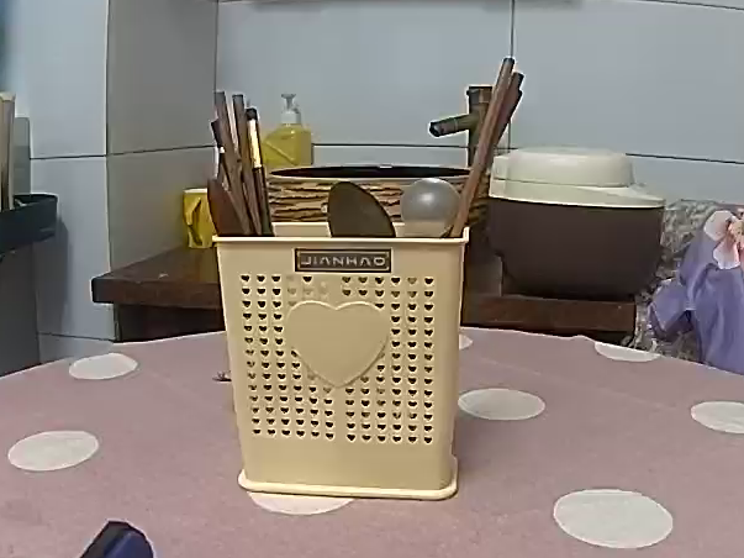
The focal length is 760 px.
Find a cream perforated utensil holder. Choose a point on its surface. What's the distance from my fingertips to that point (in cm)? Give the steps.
Where the fingertips would meet: pixel (463, 519), depth ≈ 12.9 cm
Cream perforated utensil holder: pixel (349, 364), depth ≈ 42.0 cm
Ahead = object depth − fingertip depth = 42.0 − 12.9 = 29.1 cm
Right of the fingertips ≈ -6.1 cm
Down from the fingertips ≈ -0.6 cm
Straight-line distance = √(ahead² + right² + down²) = √(29.1² + (-6.1)² + (-0.6)²) = 29.7 cm
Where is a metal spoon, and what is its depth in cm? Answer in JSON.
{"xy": [429, 206], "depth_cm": 45.4}
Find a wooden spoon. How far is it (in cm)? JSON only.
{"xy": [362, 212], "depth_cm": 43.9}
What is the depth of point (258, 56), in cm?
141.1
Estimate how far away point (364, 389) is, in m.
0.425
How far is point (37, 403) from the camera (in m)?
0.558
